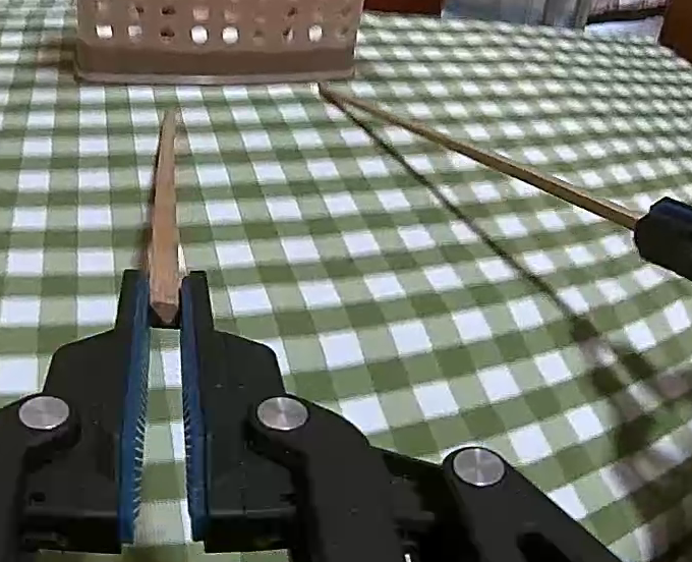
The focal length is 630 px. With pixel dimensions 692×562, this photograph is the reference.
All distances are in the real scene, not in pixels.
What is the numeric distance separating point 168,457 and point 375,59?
338 millimetres

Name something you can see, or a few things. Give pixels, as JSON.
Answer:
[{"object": "wooden chopstick", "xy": [163, 214]}]

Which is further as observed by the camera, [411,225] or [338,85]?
[338,85]

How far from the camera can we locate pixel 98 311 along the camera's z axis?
22.0cm

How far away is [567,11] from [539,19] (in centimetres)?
10.2

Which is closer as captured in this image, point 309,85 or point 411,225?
point 411,225

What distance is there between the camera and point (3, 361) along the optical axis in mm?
192

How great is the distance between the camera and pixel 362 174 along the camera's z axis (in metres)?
0.323

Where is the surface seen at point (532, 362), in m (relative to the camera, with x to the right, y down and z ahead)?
(0.077, 0.036, 0.250)

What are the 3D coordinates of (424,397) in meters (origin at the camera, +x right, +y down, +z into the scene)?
(0.030, 0.043, 0.227)

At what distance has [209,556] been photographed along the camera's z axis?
0.549 feet

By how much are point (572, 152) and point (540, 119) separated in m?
0.040

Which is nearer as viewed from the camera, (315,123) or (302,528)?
(302,528)

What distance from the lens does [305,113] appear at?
359 mm

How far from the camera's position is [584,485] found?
209mm

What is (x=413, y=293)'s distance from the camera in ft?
0.866

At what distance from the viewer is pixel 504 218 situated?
321 mm

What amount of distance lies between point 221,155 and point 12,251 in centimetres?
12.2
